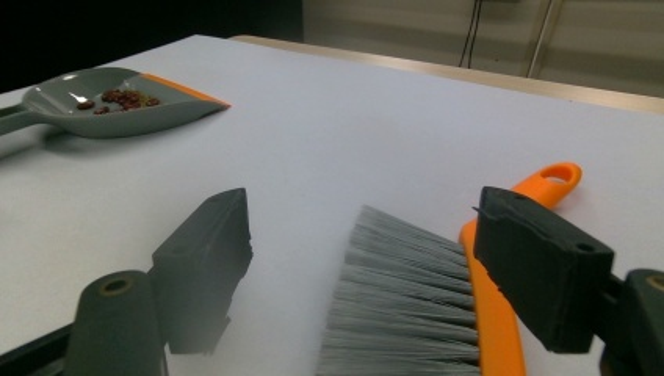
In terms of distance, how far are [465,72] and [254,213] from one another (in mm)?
372

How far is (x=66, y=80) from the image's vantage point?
0.401m

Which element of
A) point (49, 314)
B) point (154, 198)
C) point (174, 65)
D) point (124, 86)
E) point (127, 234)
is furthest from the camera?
point (174, 65)

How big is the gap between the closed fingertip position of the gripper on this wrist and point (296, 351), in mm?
81

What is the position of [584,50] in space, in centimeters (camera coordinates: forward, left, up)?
(115.6, -86.8, 46.7)

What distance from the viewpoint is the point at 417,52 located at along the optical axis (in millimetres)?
1422

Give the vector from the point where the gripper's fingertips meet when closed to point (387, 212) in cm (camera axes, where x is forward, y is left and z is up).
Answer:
(10.8, -2.7, -1.0)

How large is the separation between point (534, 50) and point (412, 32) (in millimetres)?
460

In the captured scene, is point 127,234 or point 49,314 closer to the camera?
point 49,314

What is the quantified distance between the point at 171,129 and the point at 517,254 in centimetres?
32.8

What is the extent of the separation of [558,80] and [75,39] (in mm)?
1508

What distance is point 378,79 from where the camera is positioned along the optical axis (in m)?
0.402

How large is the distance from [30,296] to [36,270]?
0.020 meters

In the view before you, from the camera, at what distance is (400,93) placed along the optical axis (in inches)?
14.45

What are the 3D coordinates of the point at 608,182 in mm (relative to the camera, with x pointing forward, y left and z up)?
(233, -191, 3)

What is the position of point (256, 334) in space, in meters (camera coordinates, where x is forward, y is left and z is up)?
(0.159, 0.035, -0.069)

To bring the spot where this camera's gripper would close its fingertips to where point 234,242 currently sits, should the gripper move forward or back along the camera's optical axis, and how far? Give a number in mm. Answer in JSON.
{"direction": "back", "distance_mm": 27}

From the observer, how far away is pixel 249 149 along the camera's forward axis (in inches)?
11.46

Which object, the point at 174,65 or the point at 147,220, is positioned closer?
the point at 147,220

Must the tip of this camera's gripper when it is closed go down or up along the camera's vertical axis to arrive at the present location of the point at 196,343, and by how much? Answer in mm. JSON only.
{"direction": "down", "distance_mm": 25}

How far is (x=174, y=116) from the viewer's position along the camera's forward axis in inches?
12.95

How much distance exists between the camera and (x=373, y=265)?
0.615ft

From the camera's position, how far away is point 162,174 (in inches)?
10.54

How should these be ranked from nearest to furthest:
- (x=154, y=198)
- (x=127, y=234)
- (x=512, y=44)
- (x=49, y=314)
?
(x=49, y=314) < (x=127, y=234) < (x=154, y=198) < (x=512, y=44)

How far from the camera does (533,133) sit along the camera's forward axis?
288mm

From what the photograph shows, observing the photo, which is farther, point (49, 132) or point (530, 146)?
point (49, 132)

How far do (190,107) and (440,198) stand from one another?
0.823 feet
